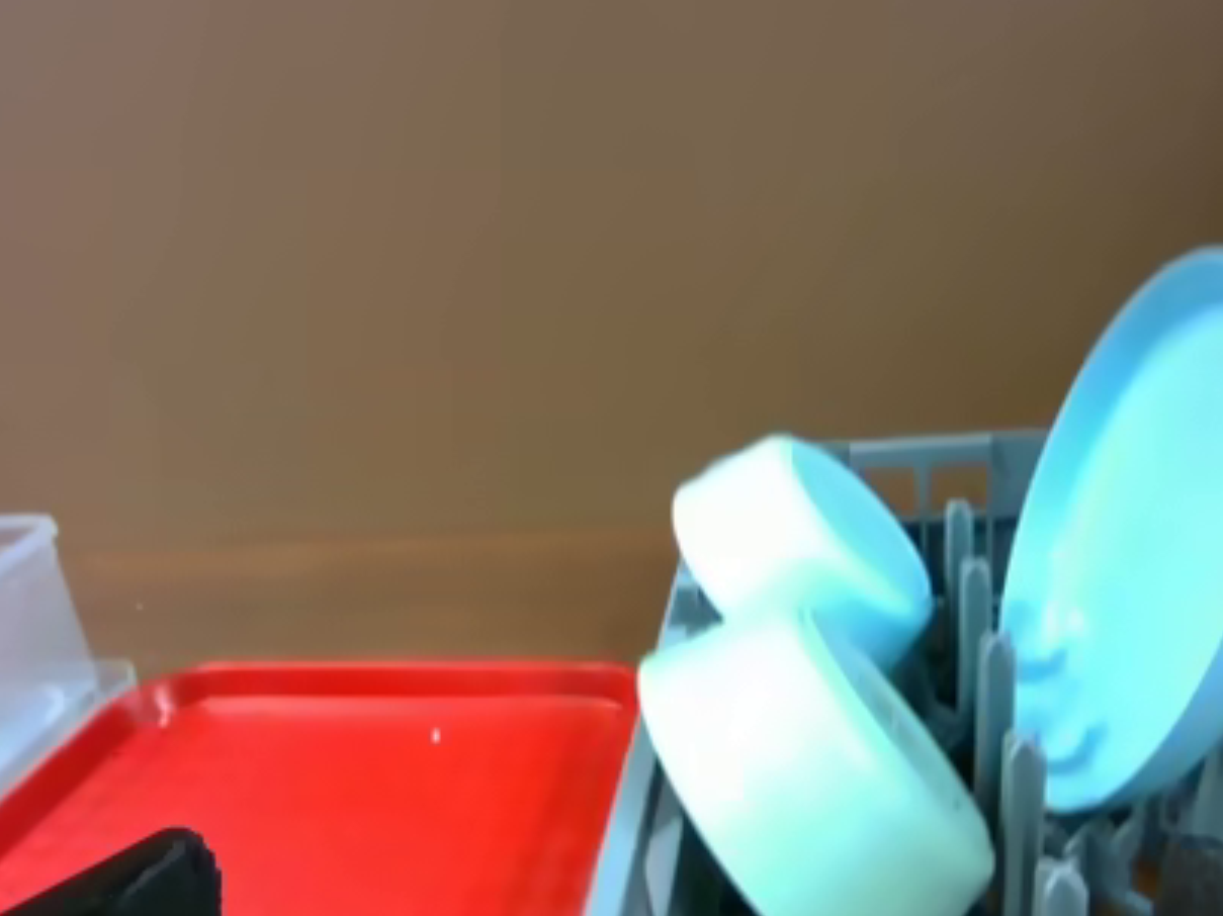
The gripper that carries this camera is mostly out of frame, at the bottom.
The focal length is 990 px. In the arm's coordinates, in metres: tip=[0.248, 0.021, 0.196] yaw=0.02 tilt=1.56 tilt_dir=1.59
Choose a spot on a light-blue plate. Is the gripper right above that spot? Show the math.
Light-blue plate: pixel (1163, 547)
Spot straight below the gripper: below the picture
Error right in the picture ≈ 0.159 m
Error up in the picture ≈ 0.243 m
Picture right, in the arm's axes = (cos(yaw), sin(yaw)) = (cos(0.02), sin(0.02)) = (1.000, 0.020)
Picture up, in the arm's axes = (-sin(yaw), cos(yaw)) = (-0.020, 1.000)
Move = error right * picture right + error up * picture up = 0.159 * (1.000, 0.020) + 0.243 * (-0.020, 1.000) = (0.154, 0.246) m
New position = tip + move = (0.248, 0.021) + (0.154, 0.246) = (0.402, 0.267) m
Length of the move = sqrt(0.154^2 + 0.246^2) = 0.290 m
Lined up (within 0.02 m)? 0.290 >= 0.02, so no
